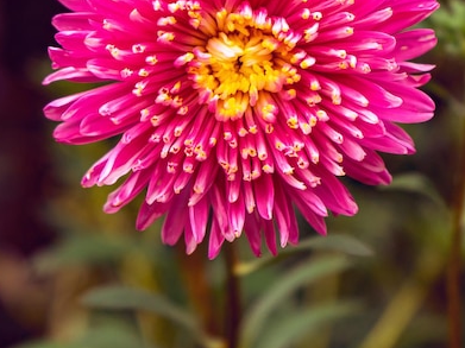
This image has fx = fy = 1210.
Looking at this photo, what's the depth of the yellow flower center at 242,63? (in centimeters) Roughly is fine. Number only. 25
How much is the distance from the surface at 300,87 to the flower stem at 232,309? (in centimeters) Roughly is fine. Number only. 6
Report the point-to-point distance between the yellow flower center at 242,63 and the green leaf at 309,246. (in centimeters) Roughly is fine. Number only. 4
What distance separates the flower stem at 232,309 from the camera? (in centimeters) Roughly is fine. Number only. 28
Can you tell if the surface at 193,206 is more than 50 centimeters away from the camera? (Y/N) N
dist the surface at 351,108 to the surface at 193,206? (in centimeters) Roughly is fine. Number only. 4
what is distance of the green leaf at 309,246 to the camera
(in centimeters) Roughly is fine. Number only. 26
